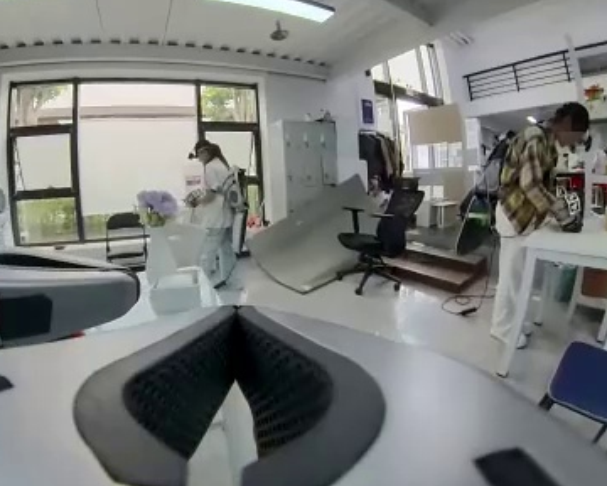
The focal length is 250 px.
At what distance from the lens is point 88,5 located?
1124mm

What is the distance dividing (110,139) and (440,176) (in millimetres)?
5228

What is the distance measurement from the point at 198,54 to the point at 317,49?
1.713 metres

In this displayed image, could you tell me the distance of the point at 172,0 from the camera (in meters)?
1.465

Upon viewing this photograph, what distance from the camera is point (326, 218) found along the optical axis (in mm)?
3380

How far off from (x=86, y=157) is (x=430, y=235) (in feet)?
15.025

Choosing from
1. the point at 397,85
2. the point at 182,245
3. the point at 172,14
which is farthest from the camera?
the point at 397,85

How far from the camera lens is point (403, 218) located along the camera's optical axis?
2.482 metres

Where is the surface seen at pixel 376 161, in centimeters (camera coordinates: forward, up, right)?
(410.2, 129.0, 124.1)

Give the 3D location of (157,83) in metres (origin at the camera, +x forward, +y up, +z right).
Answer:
(2.582, 2.094, -1.891)

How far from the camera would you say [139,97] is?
2.496 meters

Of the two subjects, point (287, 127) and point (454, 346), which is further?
point (287, 127)

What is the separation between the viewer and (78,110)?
2078 millimetres

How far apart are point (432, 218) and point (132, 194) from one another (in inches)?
164.92

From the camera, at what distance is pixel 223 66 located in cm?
278.1

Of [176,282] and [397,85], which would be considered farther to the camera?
[397,85]

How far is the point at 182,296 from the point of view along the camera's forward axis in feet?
2.046

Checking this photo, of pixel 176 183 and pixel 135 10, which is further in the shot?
pixel 176 183

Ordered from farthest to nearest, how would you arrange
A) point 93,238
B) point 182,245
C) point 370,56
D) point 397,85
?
point 397,85
point 370,56
point 93,238
point 182,245

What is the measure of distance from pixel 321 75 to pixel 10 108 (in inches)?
179.99

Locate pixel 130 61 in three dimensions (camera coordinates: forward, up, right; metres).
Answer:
(2.091, 2.142, -2.018)

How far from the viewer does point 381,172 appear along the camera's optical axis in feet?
13.749

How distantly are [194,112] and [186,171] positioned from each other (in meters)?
1.017
